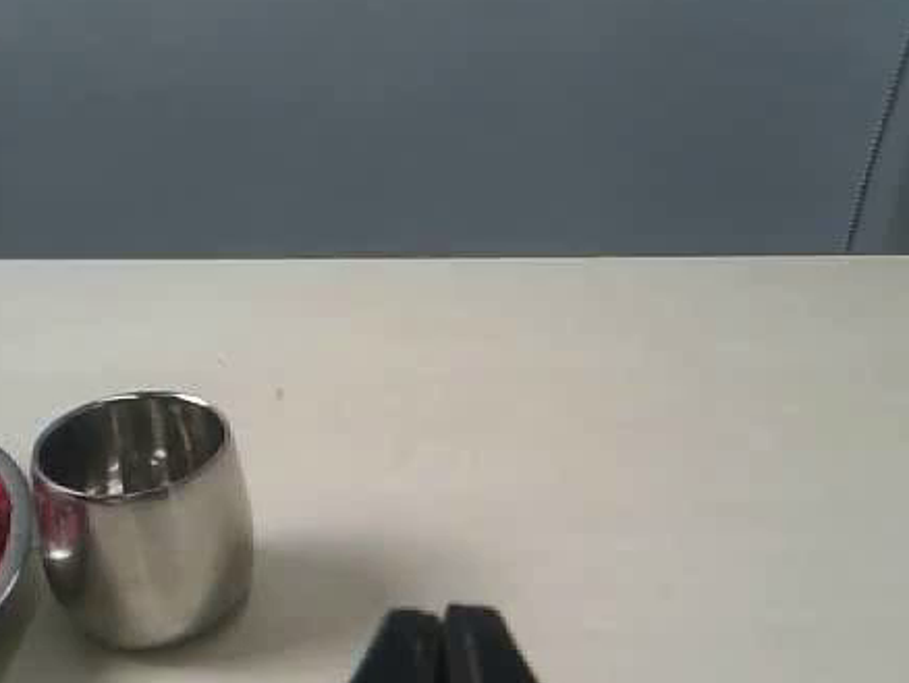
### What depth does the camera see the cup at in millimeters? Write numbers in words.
Three hundred thirty-five millimetres.

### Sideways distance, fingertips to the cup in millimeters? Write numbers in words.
Ninety-five millimetres left.

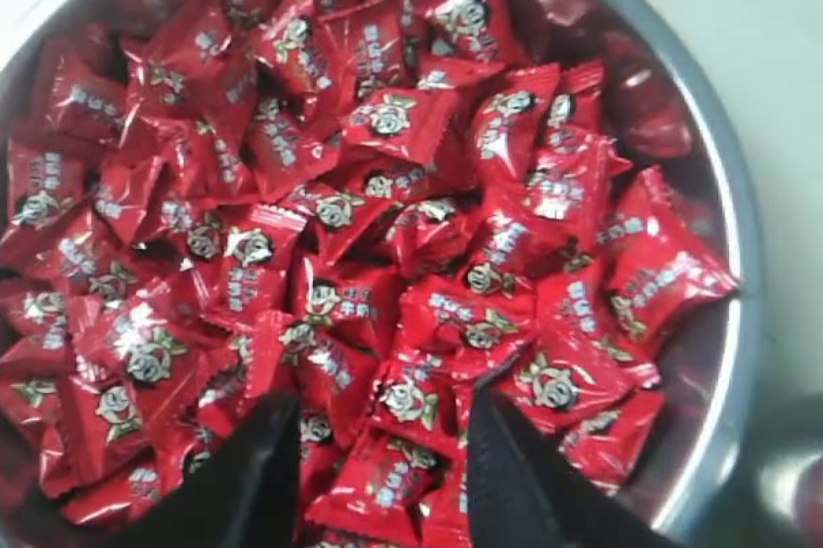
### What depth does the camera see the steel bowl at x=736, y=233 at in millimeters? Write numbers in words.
One hundred seventy-three millimetres.

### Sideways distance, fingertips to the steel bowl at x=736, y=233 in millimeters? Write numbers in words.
Ninety millimetres right.

